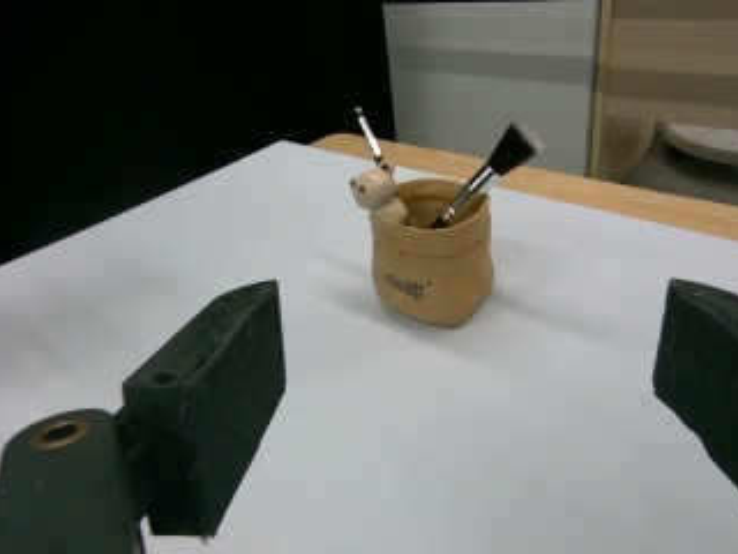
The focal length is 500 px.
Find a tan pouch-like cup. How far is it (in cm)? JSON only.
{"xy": [432, 261], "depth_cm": 30.7}
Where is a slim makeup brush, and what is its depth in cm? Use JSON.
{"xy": [520, 144], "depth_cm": 29.5}
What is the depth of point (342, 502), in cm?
24.3
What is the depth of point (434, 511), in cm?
23.4
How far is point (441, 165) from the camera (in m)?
0.607
